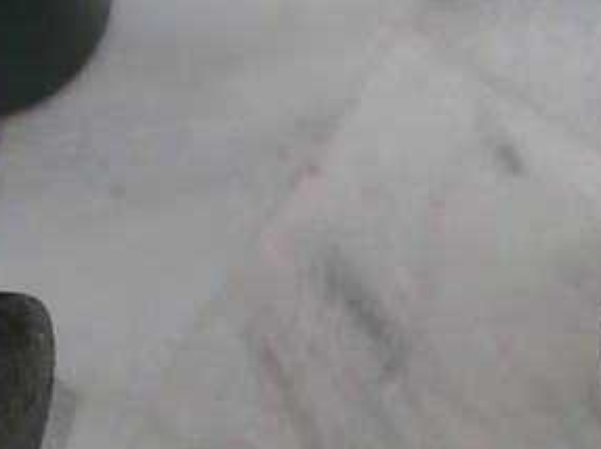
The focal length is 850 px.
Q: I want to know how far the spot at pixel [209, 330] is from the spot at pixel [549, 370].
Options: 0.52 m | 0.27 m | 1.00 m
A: 0.27 m
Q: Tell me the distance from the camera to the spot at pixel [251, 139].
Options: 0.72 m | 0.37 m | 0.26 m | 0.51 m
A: 0.72 m
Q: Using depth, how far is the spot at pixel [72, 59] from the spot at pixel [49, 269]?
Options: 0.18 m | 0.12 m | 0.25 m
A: 0.18 m
